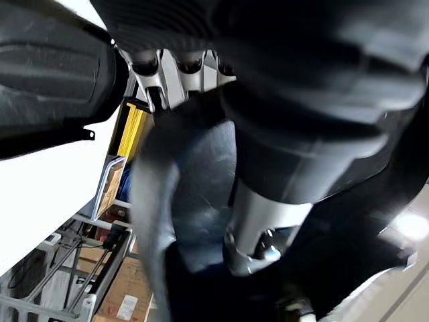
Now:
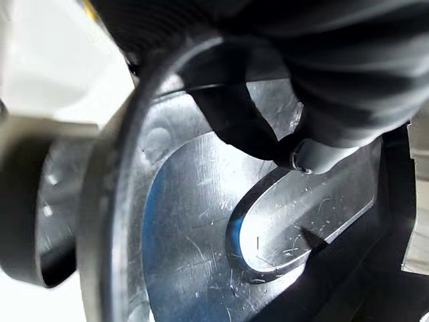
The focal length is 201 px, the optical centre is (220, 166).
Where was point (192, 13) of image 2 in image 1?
moved
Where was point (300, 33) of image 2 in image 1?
on the gripper
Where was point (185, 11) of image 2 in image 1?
on the gripper
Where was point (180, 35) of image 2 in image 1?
moved
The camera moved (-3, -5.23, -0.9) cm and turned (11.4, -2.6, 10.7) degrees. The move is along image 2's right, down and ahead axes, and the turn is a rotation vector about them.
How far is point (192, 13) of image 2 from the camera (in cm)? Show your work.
In image 1: it moved, so can't triangulate
Estimated depth ≈ 6.5 cm
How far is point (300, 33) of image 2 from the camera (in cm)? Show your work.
In image 1: it moves with the camera, so can't triangulate
Estimated depth ≈ 5.7 cm
